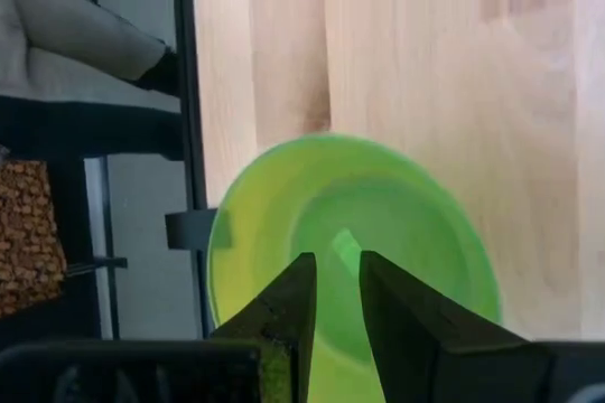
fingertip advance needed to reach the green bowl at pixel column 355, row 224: 0.05 metres
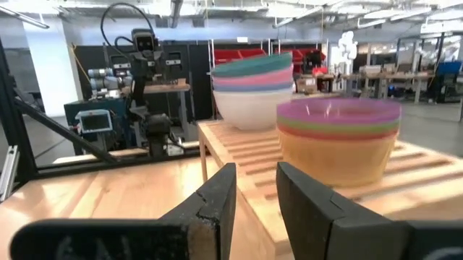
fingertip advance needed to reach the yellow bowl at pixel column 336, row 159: 0.09 metres
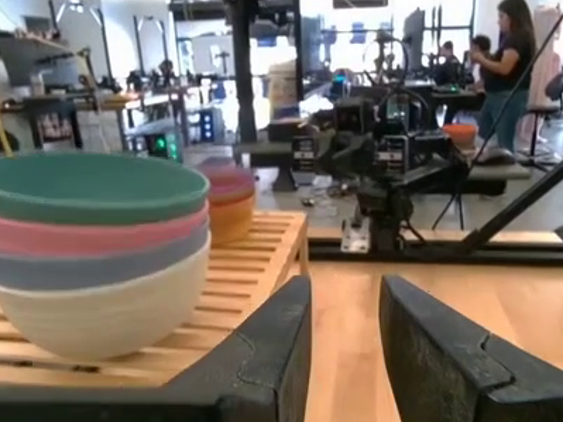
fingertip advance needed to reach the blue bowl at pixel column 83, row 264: 0.13 metres
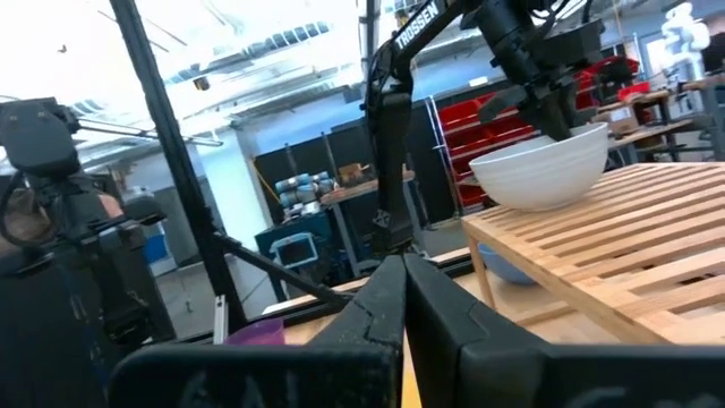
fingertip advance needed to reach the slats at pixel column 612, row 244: 0.14 metres
